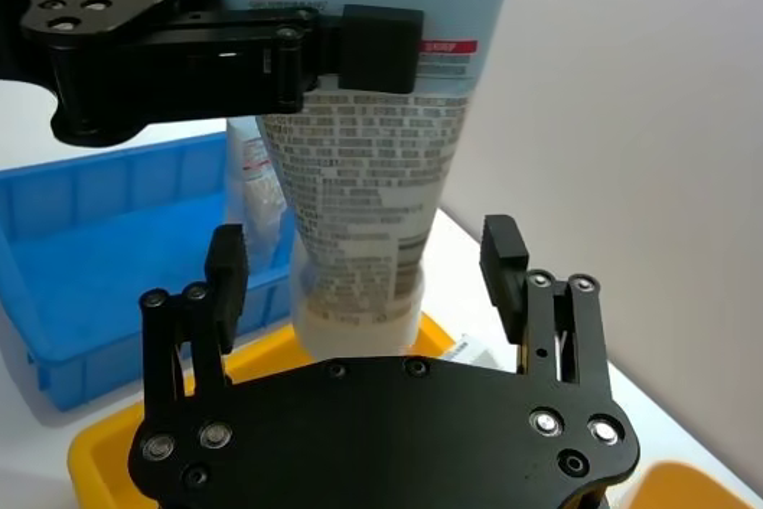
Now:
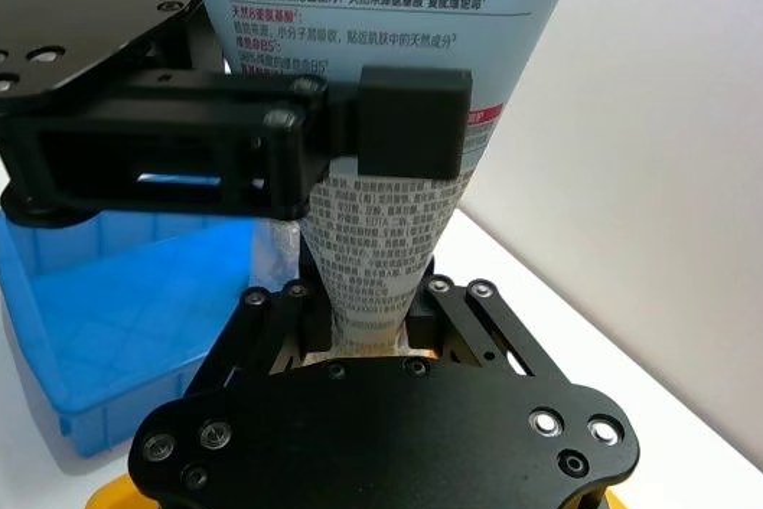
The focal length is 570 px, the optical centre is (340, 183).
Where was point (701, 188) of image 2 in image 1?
[644, 169]
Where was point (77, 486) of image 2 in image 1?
[56, 436]
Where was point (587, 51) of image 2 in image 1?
[546, 39]
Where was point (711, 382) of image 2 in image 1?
[647, 349]
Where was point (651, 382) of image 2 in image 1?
hidden
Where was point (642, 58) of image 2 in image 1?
[596, 47]
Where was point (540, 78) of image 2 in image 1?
[502, 64]
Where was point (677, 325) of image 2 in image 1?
[619, 296]
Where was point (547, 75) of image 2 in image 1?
[508, 61]
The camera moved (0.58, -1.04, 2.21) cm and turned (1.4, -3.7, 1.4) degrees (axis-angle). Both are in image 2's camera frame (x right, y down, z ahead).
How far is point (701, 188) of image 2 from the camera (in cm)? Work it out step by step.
Match in image 1: (644, 169)
Lens distortion: small
Corrected for the turn = (644, 169) rotated by (-1.4, 3.7, -1.4) degrees = (693, 175)
Shift in y = 175 - 188 = -13 px
Pixels from centre = 175 - 183 = -8 px
Depth = (focal length * move down - pixels from centre * move ahead) / shift = (570 * (-1.04) - (-8) * 2.21) / (-13) = (-592.8 - (-17.68)) / (-13) = -575.12 / (-13) = 44.2 cm
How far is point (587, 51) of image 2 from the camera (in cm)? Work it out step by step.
Match in image 1: (546, 39)
Lens distortion: small
Corrected for the turn = (546, 39) rotated by (-1.4, 3.7, -1.4) degrees = (584, 45)
Shift in y = 45 - 51 = -6 px, too small to triangulate
Depth by eye ≈ 48.9 cm
